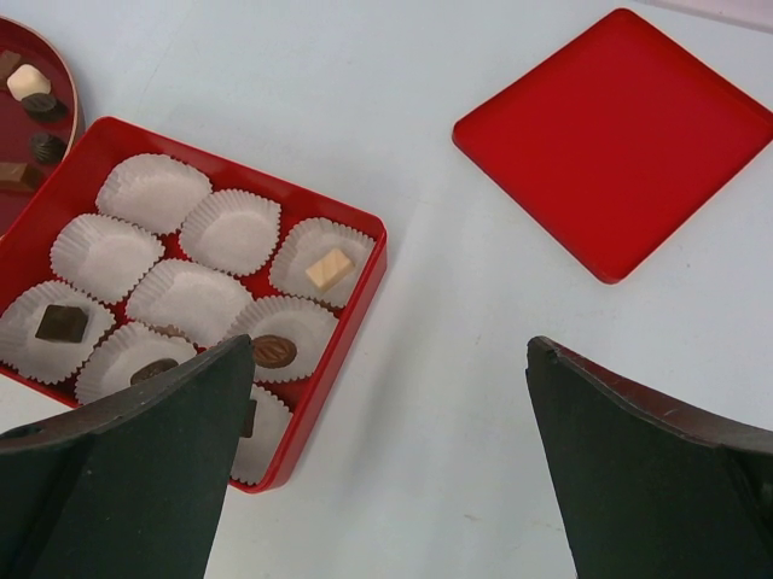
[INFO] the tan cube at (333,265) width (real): 2 centimeters
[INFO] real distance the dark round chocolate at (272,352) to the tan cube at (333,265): 8 centimeters
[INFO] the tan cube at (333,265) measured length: 3 centimeters
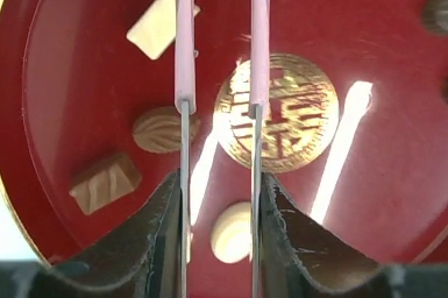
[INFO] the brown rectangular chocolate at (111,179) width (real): 2 centimeters
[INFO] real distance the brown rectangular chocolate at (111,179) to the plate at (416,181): 18 centimeters
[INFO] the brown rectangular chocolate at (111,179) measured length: 4 centimeters
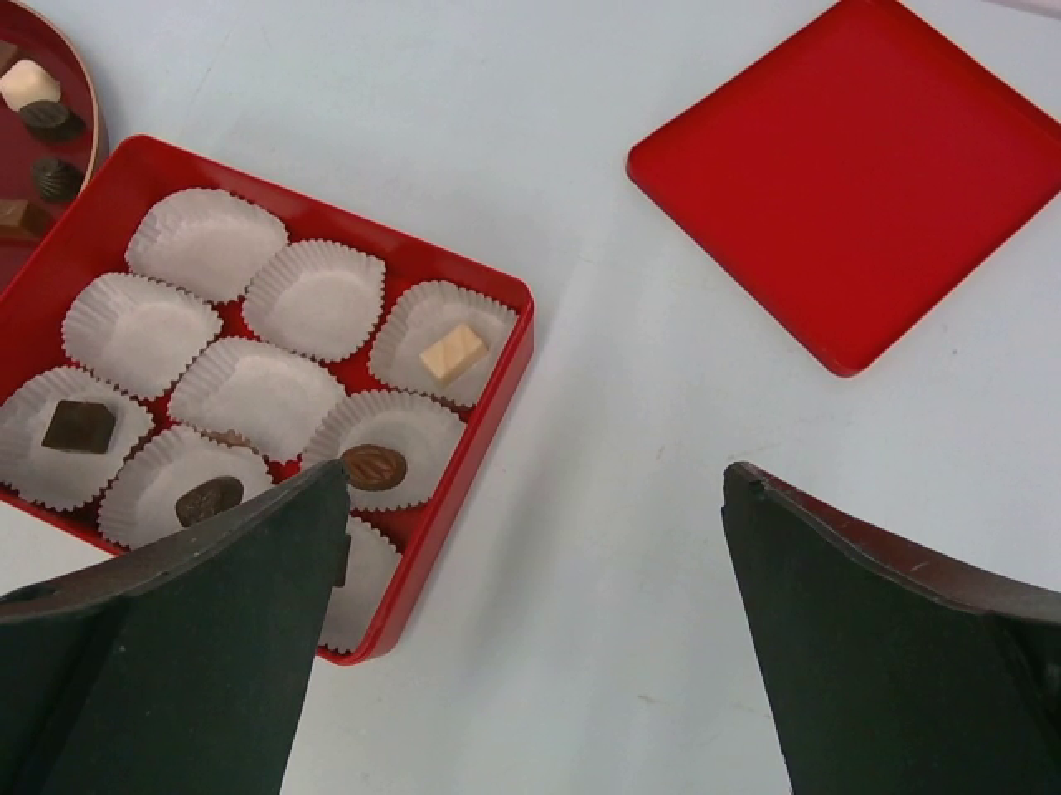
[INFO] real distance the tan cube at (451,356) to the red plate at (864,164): 30 centimeters
